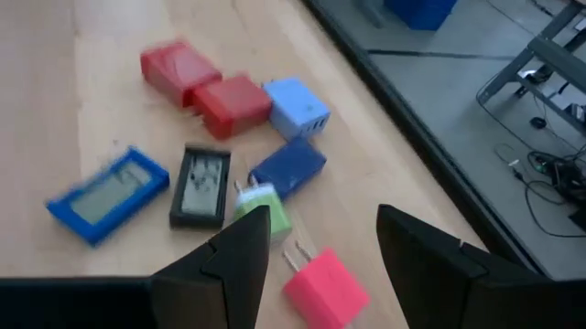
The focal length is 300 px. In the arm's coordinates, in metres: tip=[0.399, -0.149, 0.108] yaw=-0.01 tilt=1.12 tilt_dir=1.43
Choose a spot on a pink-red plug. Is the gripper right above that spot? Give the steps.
Pink-red plug: at (326, 288)
Spot straight below the gripper: (268, 306)
Error right in the picture ≈ 0.027 m
Error up in the picture ≈ 0.002 m
Picture right, in the arm's axes = (cos(yaw), sin(yaw)) = (cos(-0.01), sin(-0.01)) = (1.000, -0.010)
Picture up, in the arm's axes = (-sin(yaw), cos(yaw)) = (0.010, 1.000)
Move = error right × picture right + error up × picture up = 0.027 × (1.000, -0.010) + 0.002 × (0.010, 1.000) = (0.027, 0.002) m
New position = tip + move = (0.399, -0.149) + (0.027, 0.002) = (0.426, -0.147) m
Distance to move = √(0.027² + 0.002²) = 0.027 m
Lined up (within 0.02 m)? 0.027 ≥ 0.02, so no
